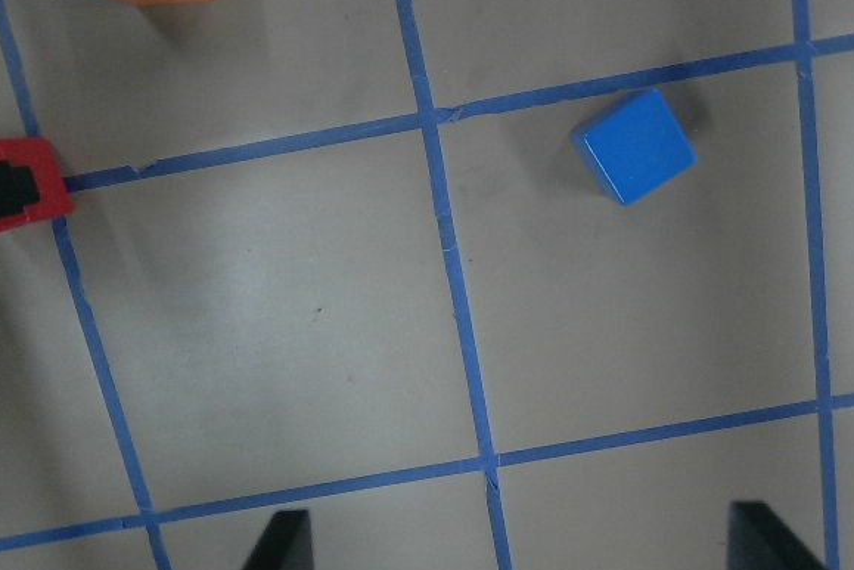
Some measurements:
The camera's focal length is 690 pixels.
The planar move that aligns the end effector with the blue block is 8.3 centimeters right and 10.3 centimeters up.
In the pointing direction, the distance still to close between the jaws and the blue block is 24.1 centimeters.
